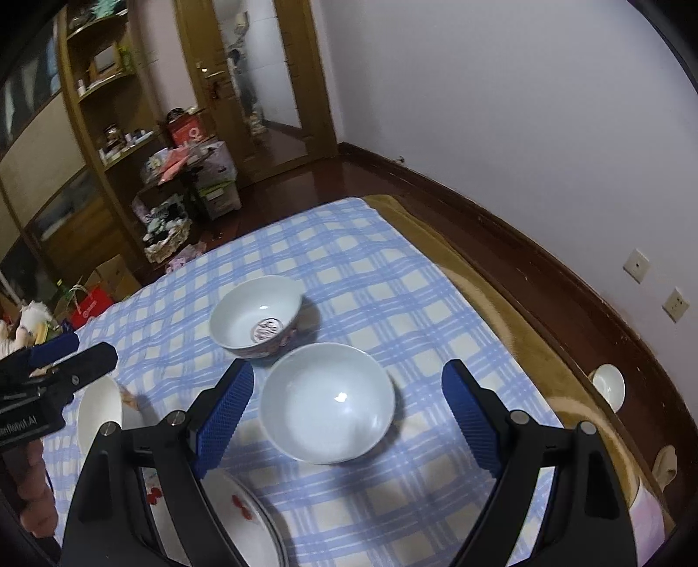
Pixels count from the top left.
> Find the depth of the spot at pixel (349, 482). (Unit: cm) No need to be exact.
19 centimeters.
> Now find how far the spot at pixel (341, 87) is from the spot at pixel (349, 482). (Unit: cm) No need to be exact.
212 centimeters.
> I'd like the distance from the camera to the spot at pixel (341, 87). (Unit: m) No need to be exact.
1.55 meters.
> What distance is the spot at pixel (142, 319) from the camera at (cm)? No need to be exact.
39 centimeters.
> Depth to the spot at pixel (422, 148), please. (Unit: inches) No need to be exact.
48 inches.
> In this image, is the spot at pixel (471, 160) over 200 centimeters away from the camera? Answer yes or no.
No.
